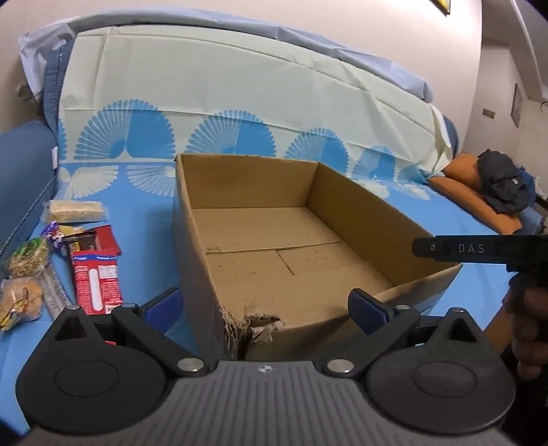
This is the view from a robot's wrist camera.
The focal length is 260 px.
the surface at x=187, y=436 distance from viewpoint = 3.6cm
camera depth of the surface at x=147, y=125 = 56.2cm
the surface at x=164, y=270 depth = 33.9cm
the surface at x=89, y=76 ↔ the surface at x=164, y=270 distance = 55.0cm
